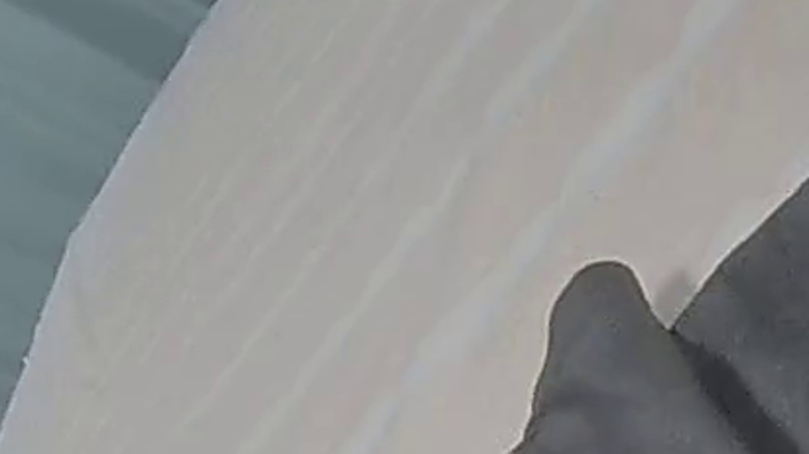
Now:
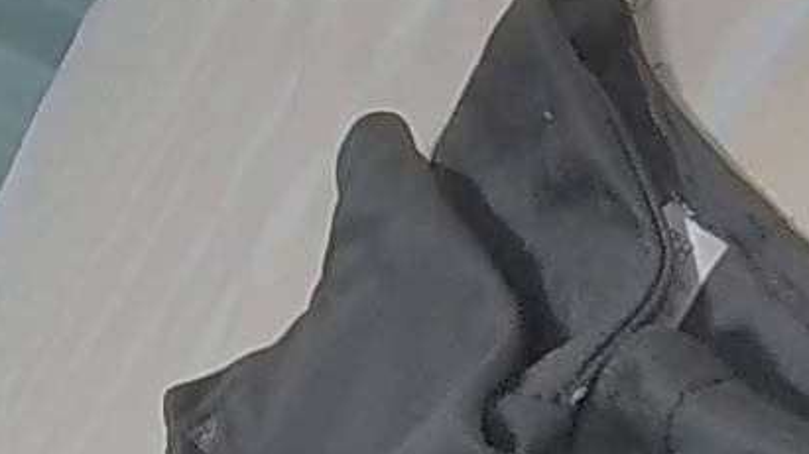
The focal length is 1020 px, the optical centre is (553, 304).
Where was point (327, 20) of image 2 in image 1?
[501, 114]
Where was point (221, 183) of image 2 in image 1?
[366, 274]
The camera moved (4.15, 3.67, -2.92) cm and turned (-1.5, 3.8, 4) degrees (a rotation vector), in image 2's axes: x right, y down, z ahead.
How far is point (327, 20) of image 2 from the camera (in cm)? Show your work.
Same point in image 1: (501, 114)
Lens distortion: too large to triangulate
Depth by eye ≈ 39.4 cm
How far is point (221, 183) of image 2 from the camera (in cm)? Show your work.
Same point in image 1: (366, 274)
Lens distortion: too large to triangulate
Depth by eye ≈ 43.4 cm
